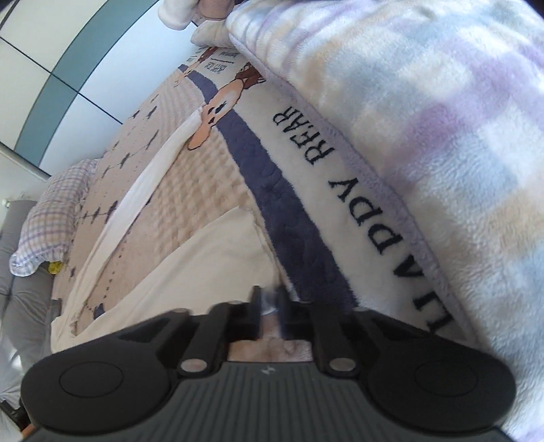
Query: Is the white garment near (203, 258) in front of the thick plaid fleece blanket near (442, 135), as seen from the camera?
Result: no
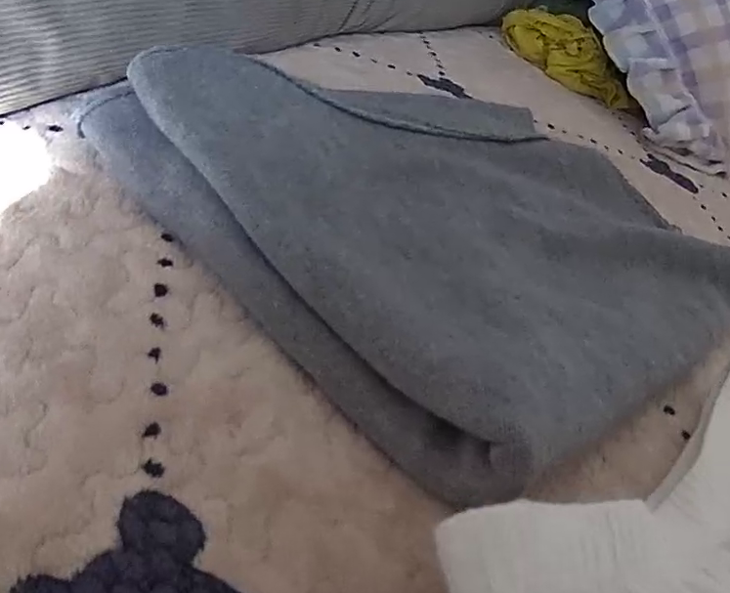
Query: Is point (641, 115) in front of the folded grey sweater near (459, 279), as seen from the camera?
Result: no
